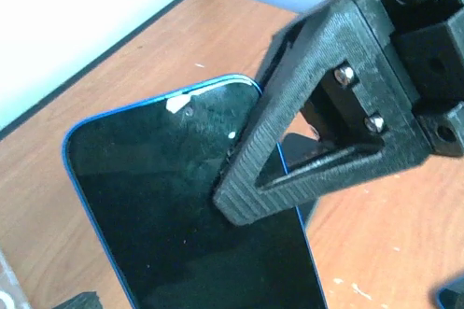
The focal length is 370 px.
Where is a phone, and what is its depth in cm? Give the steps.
Pixel: (225, 296)
Opposite edges: (122, 283), (302, 226)
Size in the image = sqrt((302 - 122)^2 + (283 - 226)^2) = 189 px
Real size ≈ 7.0 cm
Distance = focal length * real size / size in the image = 370 * 7.0 / 189 = 13.7 cm
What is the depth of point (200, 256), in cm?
13.5
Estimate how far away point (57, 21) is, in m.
0.489
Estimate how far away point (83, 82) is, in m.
0.511
